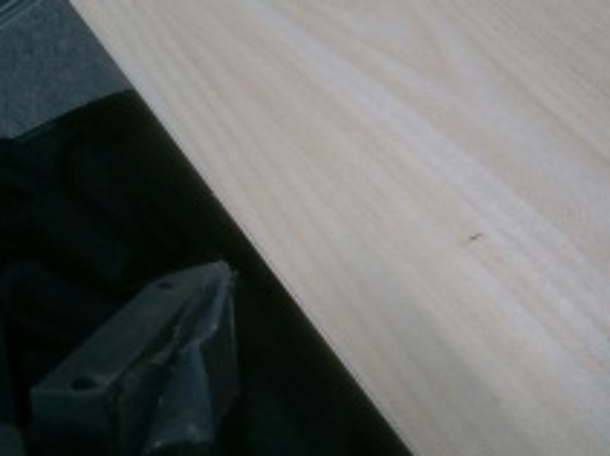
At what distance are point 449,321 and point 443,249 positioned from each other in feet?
0.054

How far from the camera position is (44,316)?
26.5 cm

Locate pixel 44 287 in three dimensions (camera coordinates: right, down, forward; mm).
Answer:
(-103, 24, 273)

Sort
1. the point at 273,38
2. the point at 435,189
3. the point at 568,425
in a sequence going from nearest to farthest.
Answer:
the point at 568,425 < the point at 435,189 < the point at 273,38

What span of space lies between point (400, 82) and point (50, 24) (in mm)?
1200

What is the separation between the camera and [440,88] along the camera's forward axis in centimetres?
15.2

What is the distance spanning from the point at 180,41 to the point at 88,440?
0.141 meters

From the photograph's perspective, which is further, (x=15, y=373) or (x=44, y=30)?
(x=44, y=30)

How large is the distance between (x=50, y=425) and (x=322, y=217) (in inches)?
3.46

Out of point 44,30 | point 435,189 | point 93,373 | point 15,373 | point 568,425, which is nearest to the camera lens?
point 93,373

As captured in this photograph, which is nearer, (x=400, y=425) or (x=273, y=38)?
(x=400, y=425)

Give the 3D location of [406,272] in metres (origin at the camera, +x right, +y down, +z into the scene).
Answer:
(0.022, 0.010, 0.133)

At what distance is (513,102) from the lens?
14.4 cm

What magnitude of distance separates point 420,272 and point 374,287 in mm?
10

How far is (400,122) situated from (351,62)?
24 mm

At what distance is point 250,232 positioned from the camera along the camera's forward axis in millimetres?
150

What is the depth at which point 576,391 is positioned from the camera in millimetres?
112

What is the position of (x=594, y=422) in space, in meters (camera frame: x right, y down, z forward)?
(0.054, 0.036, 0.108)

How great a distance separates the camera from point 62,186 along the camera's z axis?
0.310m

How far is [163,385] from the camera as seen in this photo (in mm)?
75

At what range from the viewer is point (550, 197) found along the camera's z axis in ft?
0.429

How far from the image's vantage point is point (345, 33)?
16.9cm

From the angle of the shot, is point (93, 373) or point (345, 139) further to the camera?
point (345, 139)
